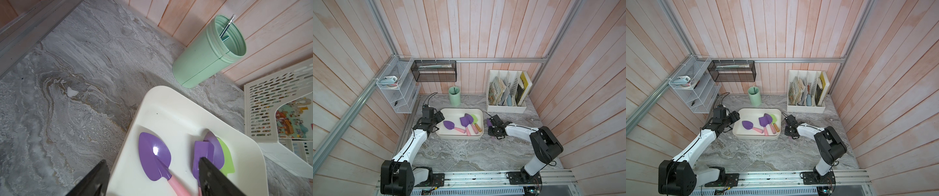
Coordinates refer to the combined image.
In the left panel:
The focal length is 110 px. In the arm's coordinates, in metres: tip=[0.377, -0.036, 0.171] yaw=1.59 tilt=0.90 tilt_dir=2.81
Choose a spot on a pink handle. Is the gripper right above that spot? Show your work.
Pink handle: pixel (178, 186)
Going straight down, the gripper lands at: (124, 152)
Gap right in the picture ≈ 0.122 m
Gap up in the picture ≈ -0.067 m
Picture right, in the arm's axes = (cos(yaw), sin(yaw)) = (cos(1.59), sin(1.59)) = (-0.019, 1.000)
Picture up, in the arm's axes = (-sin(yaw), cos(yaw)) = (-1.000, -0.019)
Move = gap right * picture right + gap up * picture up = 0.122 * (-0.019, 1.000) + (-0.067) * (-1.000, -0.019) = (0.065, 0.123) m
New position = tip + move = (0.377, -0.036) + (0.065, 0.123) = (0.442, 0.087) m
Distance to move = sqrt(0.065^2 + 0.123^2) = 0.139 m
Lined up (within 0.02 m)? 0.139 >= 0.02, so no
